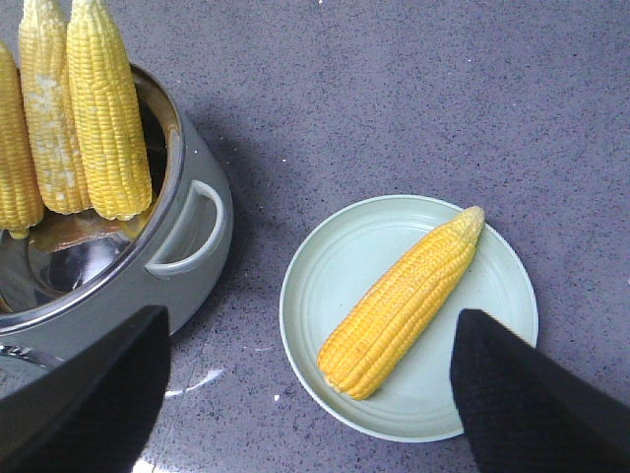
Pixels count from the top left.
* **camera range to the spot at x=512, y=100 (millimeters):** 491
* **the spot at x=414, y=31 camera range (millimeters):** 556
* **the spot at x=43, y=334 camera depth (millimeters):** 316
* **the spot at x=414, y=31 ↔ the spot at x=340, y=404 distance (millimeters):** 412
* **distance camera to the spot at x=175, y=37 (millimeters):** 606
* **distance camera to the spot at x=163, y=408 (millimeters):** 398
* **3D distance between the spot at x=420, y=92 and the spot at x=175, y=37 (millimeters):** 310
